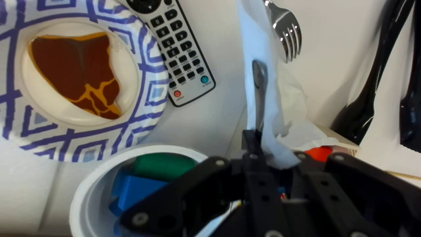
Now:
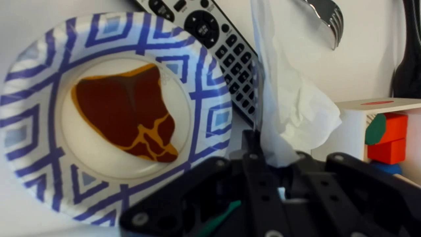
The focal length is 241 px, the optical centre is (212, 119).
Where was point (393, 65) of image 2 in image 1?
[347, 101]
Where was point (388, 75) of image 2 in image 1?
[338, 108]
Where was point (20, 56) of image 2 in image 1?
out of view
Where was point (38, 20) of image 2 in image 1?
out of view
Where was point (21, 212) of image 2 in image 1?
out of view
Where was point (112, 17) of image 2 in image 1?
out of view
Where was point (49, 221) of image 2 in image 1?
out of view
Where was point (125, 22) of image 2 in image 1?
out of view
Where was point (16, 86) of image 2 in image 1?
out of view
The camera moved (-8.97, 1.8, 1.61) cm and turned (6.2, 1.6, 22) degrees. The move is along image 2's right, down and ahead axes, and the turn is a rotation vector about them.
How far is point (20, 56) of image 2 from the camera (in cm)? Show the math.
In image 1: out of view, so can't triangulate
Estimated depth ≈ 14.8 cm
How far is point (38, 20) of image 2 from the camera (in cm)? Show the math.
In image 1: out of view, so can't triangulate
Estimated depth ≈ 16.4 cm
